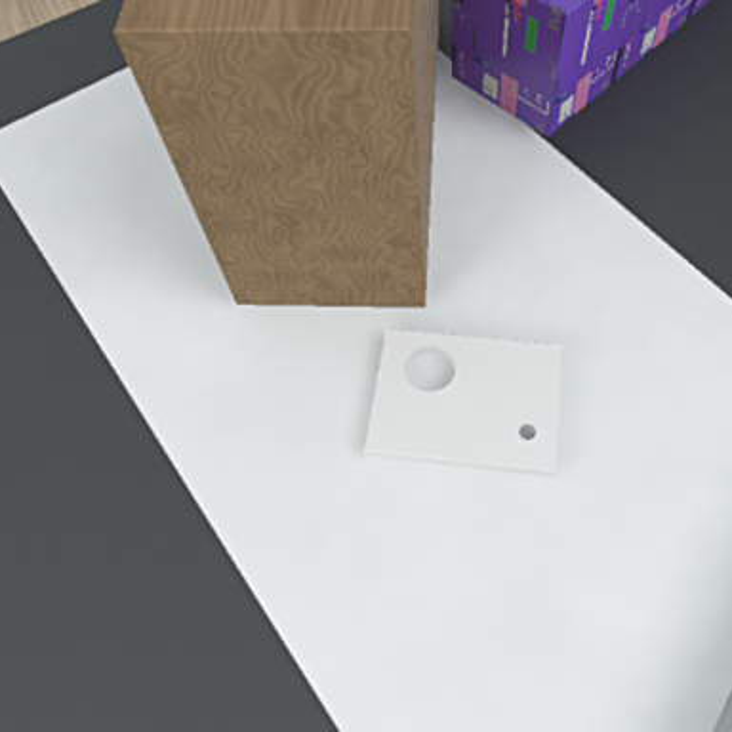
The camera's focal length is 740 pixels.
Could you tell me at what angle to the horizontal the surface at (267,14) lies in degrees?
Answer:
0°
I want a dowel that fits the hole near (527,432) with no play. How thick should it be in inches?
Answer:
0.3in
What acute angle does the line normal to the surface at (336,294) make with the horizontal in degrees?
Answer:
0°
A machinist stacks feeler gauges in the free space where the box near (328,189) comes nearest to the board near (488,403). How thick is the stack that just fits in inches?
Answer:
0.7in
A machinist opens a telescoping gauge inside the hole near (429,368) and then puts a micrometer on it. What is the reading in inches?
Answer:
1.0in
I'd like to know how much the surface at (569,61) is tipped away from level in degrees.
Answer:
90°
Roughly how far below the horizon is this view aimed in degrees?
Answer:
61°
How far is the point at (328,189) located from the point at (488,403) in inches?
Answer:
4.9in
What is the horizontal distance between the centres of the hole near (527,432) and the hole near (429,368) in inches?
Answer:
2.3in
